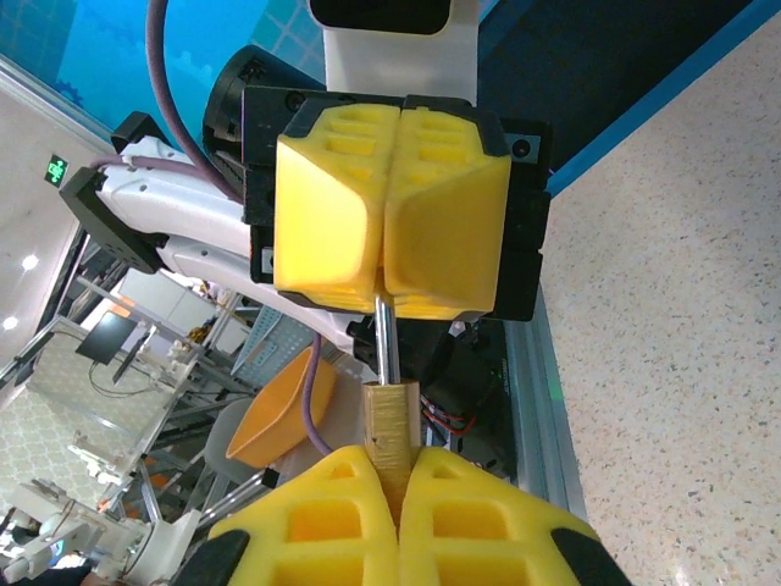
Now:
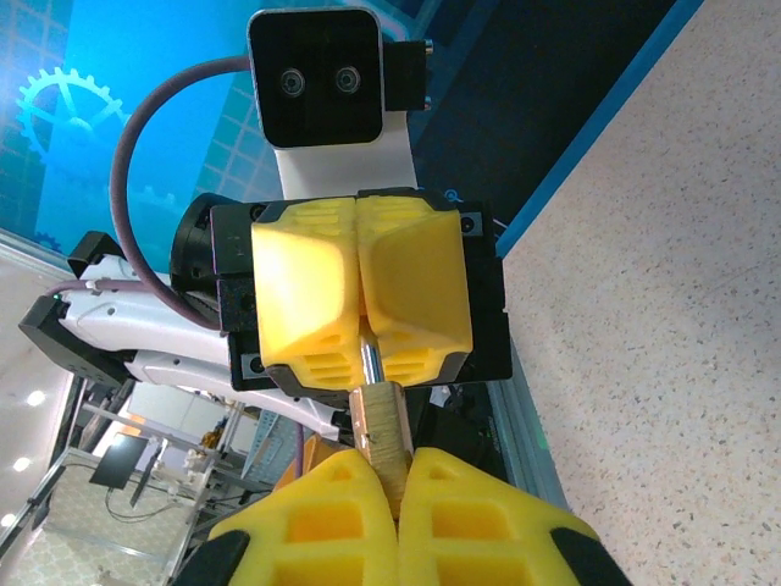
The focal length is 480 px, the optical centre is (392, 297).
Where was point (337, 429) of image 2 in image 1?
[352, 339]
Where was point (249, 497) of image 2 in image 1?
[226, 396]
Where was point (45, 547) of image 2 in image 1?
[27, 404]
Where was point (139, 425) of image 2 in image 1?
[130, 307]
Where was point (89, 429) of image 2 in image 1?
[80, 301]
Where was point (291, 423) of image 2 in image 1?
[292, 327]
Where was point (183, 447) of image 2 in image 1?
[170, 337]
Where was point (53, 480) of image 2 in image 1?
[40, 343]
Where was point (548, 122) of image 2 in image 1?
[628, 67]
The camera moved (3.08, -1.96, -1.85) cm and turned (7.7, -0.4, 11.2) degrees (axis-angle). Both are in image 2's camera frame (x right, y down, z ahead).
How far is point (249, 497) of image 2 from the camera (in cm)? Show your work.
In image 1: (226, 396)
Lens distortion: small
Without the rotation = (226, 396) rotated by (-7.7, 0.4, -11.2) degrees = (252, 497)
Shift in x = 252 - 249 = 3 px, too small to triangulate
Depth by eye ~ 350.8 cm
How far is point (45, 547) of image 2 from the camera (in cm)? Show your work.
In image 1: (27, 404)
Lens distortion: small
Without the rotation = (27, 404) rotated by (-7.7, 0.4, -11.2) degrees = (49, 546)
Shift in x = 49 - 45 = 4 px, too small to triangulate
Depth by eye ~ 295.6 cm
